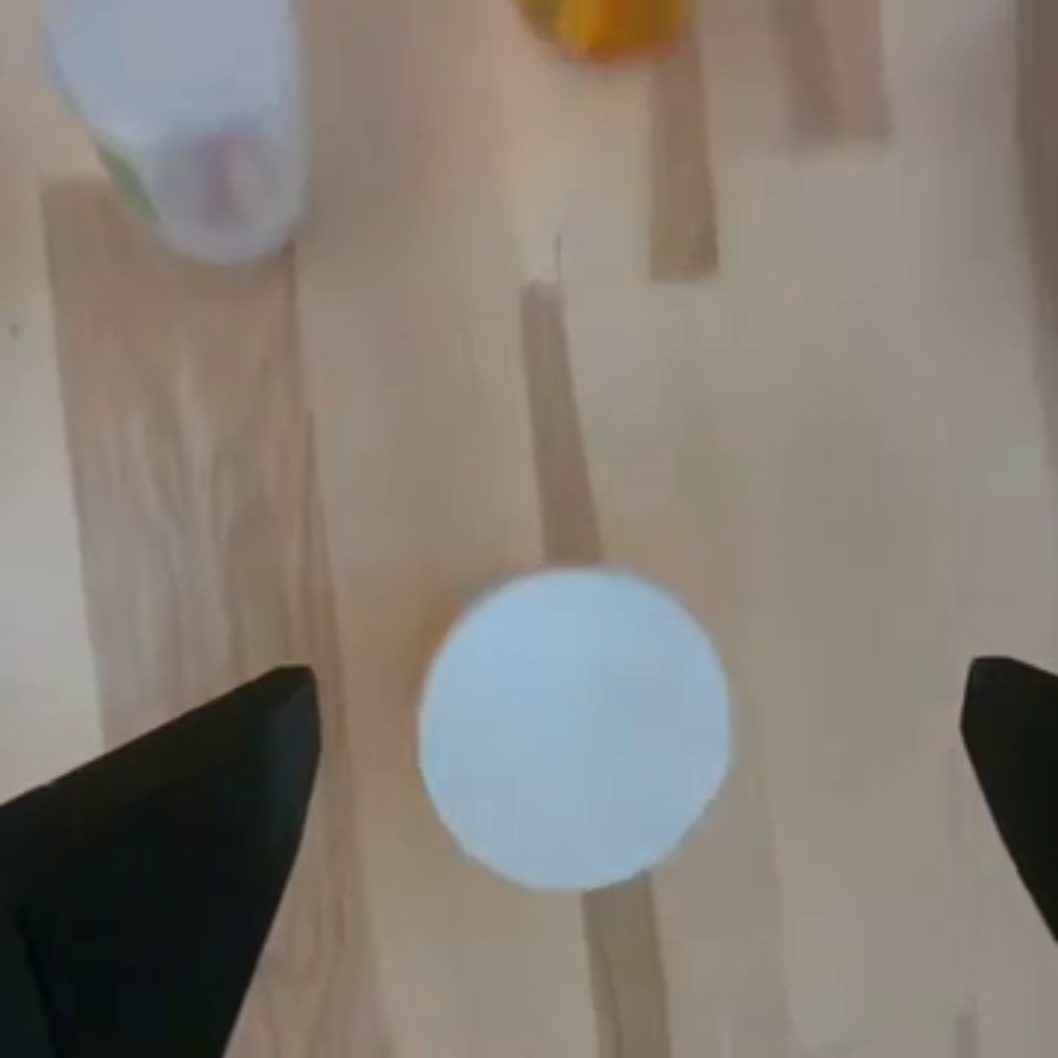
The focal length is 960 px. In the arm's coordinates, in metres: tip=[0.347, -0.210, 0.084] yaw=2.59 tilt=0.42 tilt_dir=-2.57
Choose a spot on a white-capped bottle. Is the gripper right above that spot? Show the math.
White-capped bottle: pixel (577, 730)
Spot straight below the gripper: (590, 679)
Error right in the image ≈ -0.002 m
Error up in the image ≈ -0.007 m
Image right, in the arm's axes = (cos(yaw), sin(yaw)) = (cos(2.59), sin(2.59)) = (-0.852, 0.524)
Image up, in the arm's axes = (-sin(yaw), cos(yaw)) = (-0.524, -0.852)
Move = error right × image right + error up × image up = -0.002 × (-0.852, 0.524) + (-0.007) × (-0.524, -0.852) = (0.005, 0.005) m
Goal = tip + move = (0.347, -0.210) + (0.005, 0.005) = (0.352, -0.205) m
Distance to move = √(0.005² + 0.005²) = 0.007 m
Lined up (within 0.02 m)? 0.007 < 0.02, so yes
